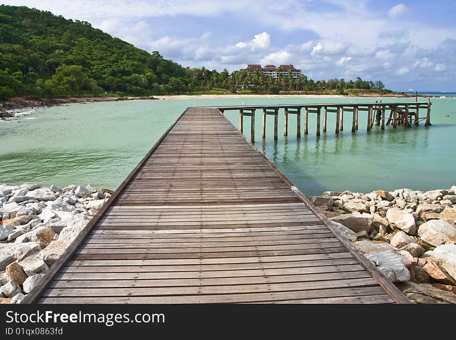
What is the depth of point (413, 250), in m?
5.645
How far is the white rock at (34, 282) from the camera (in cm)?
411.7
